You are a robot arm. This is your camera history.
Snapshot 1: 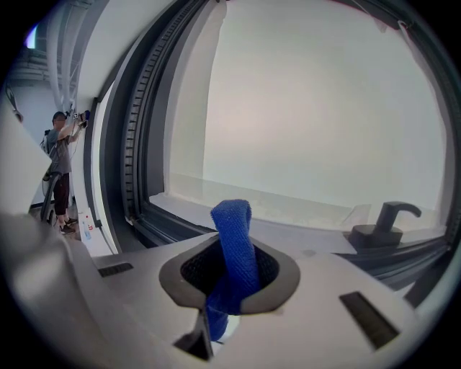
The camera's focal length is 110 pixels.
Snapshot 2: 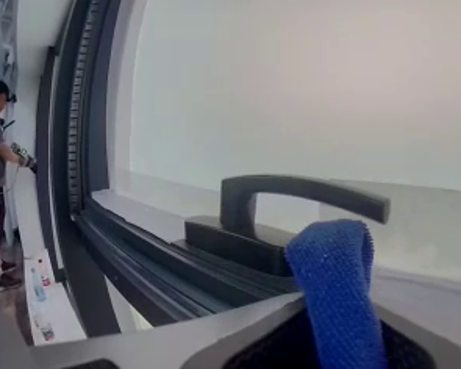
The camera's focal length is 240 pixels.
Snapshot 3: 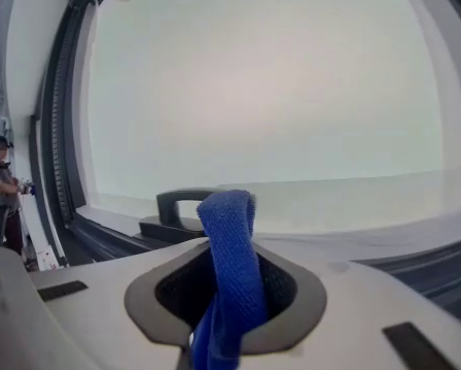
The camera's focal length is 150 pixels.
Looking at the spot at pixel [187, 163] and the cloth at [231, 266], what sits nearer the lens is the cloth at [231, 266].
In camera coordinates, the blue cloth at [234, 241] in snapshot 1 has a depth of 70 mm.
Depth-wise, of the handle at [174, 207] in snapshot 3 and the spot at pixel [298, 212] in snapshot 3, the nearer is the spot at pixel [298, 212] in snapshot 3.
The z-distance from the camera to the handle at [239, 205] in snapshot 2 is 176 mm.
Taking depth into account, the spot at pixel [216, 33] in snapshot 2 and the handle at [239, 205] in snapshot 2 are 184 mm apart.
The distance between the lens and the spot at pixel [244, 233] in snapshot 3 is 79 mm.
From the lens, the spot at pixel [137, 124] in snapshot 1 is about 134 mm away.
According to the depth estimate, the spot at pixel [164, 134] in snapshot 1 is 180 mm from the camera.
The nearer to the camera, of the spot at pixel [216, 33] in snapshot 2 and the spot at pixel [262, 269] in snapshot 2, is the spot at pixel [262, 269] in snapshot 2.
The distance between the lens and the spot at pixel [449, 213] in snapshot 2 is 92 mm.
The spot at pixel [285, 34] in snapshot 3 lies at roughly 109 mm from the camera.
